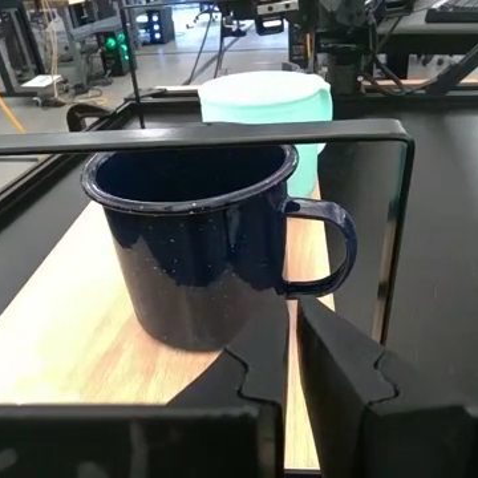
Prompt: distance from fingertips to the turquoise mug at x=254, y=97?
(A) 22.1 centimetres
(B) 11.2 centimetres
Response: (A) 22.1 centimetres

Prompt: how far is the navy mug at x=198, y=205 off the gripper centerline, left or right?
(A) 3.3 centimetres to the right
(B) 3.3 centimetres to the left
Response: (B) 3.3 centimetres to the left

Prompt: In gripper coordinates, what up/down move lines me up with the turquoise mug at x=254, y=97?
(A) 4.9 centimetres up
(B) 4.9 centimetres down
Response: (A) 4.9 centimetres up

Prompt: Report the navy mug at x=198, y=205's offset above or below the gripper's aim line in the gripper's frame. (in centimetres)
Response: 0.9 centimetres up.

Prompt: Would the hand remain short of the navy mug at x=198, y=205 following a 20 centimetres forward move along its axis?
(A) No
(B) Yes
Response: (A) No

